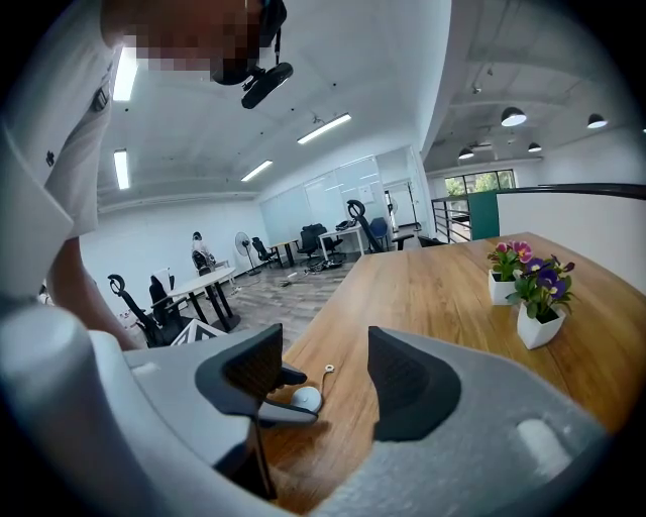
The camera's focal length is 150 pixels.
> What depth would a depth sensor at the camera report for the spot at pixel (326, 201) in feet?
about 13.7 feet
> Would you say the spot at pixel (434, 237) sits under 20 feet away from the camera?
yep
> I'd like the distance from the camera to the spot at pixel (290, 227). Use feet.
about 16.5 feet
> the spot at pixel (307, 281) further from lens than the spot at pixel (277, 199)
nope
